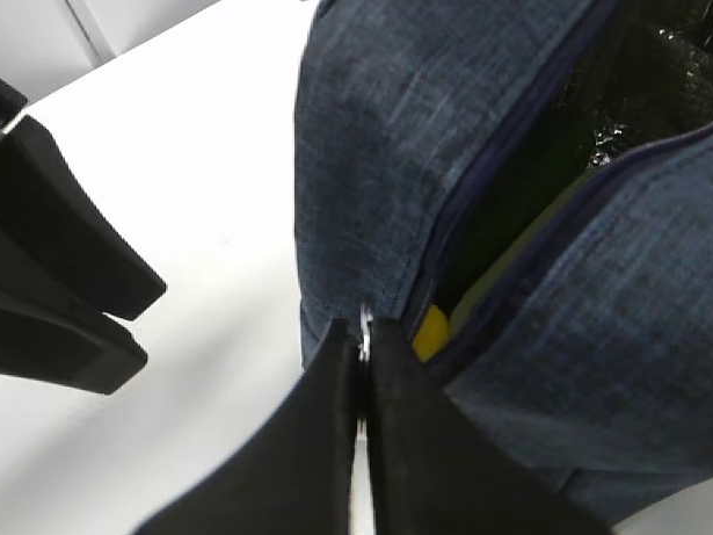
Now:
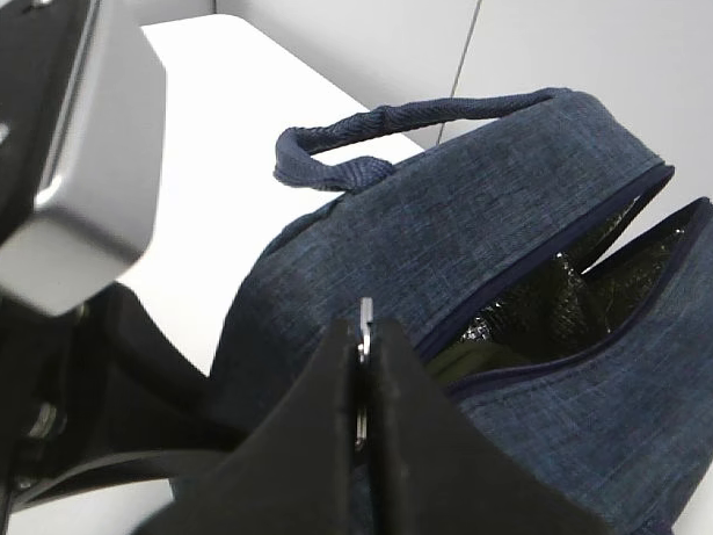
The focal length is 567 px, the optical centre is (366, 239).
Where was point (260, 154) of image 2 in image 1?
hidden
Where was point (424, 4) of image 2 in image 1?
out of view
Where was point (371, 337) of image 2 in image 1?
on the gripper
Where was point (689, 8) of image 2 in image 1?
out of view
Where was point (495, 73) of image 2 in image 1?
out of view
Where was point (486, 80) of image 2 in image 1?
out of view
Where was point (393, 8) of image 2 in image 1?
out of view
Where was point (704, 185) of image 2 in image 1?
out of view
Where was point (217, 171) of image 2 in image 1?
[289, 118]
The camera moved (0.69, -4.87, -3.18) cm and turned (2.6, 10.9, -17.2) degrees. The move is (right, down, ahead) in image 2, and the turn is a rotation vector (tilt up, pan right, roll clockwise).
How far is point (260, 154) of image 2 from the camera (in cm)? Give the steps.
Match in image 1: hidden, so can't triangulate
Estimated depth ≈ 52.2 cm
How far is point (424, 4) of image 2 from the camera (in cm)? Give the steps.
Match in image 1: out of view, so can't triangulate
Estimated depth ≈ 56.5 cm
